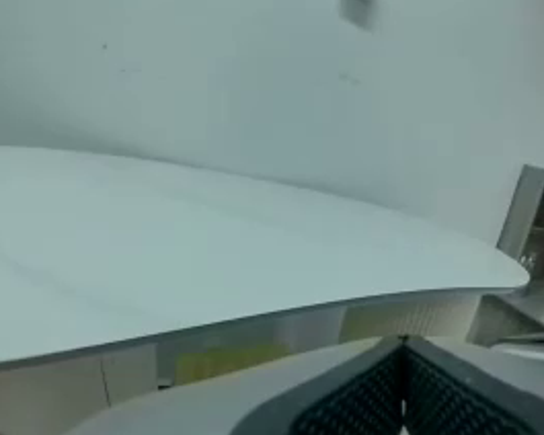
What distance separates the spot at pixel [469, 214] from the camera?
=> Approx. 110.6cm
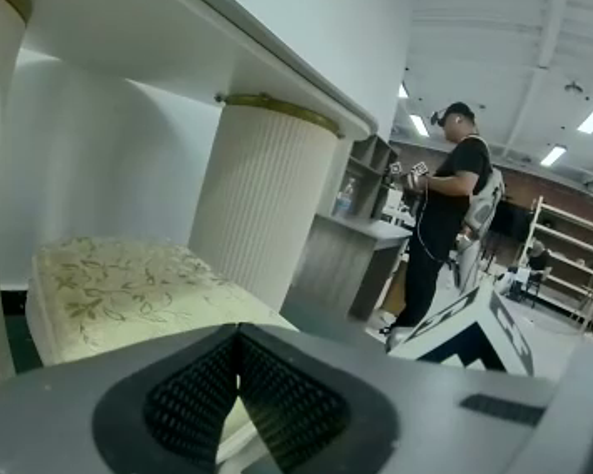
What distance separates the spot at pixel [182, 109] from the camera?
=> Approx. 63.5cm
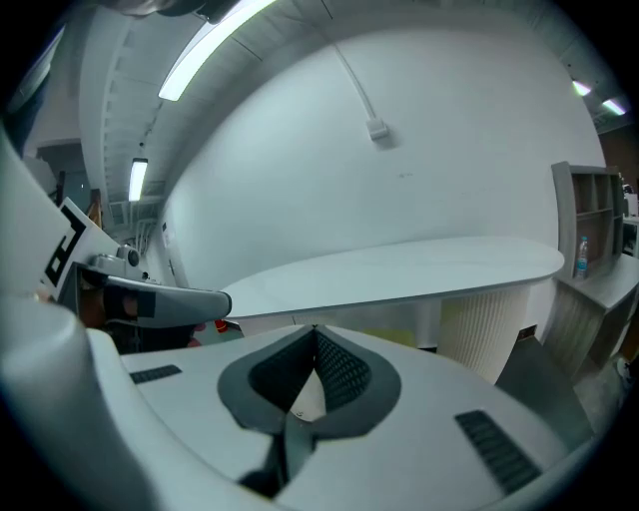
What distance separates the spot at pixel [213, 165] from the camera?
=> Approx. 123.8cm
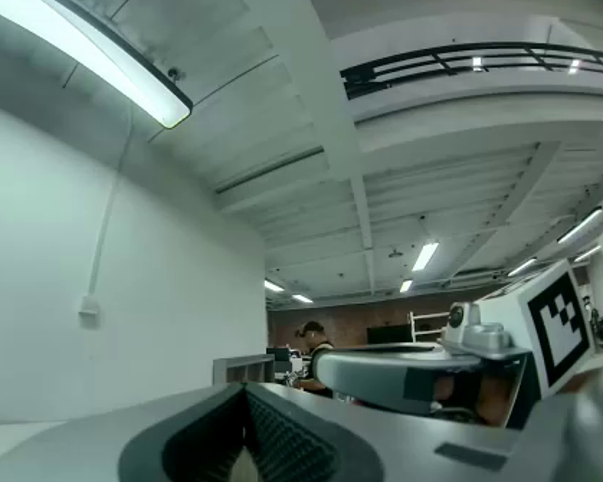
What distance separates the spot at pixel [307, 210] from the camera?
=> Approx. 270.9cm
